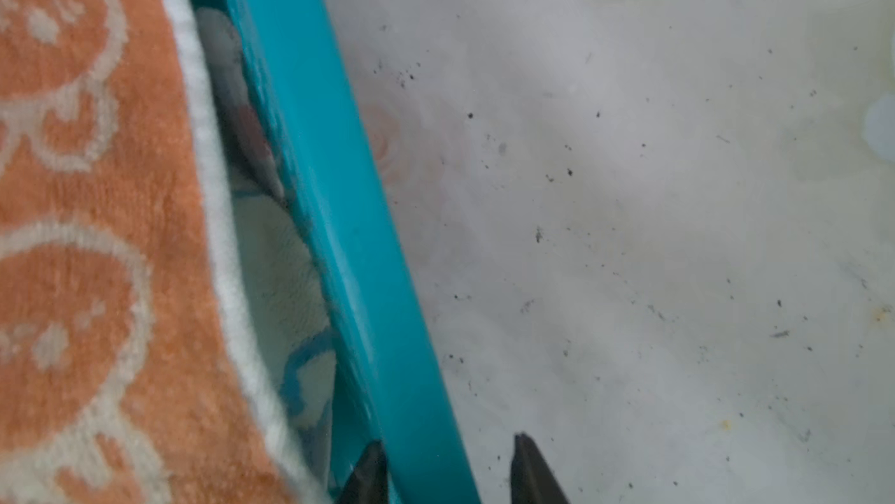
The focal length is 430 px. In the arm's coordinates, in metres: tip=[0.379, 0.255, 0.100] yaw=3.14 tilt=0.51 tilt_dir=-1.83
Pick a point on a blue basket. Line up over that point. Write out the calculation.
Blue basket: at (313, 145)
Where the gripper would land: (444, 463)
Error right in the image ≈ -0.026 m
Error up in the image ≈ 0.062 m
Image right, in the arm's axes = (cos(yaw), sin(yaw)) = (cos(3.14), sin(3.14)) = (-1.000, 0.002)
Image up, in the arm's axes = (-sin(yaw), cos(yaw)) = (-0.002, -1.000)
Move = error right × image right + error up × image up = -0.026 × (-1.000, 0.002) + 0.062 × (-0.002, -1.000) = (0.026, -0.062) m
Goal = tip + move = (0.379, 0.255) + (0.026, -0.062) = (0.405, 0.193) m
Length of the move = √(0.026² + (-0.062)²) = 0.067 m
Lined up before moving (within 0.02 m)? 0.067 ≥ 0.02, so no
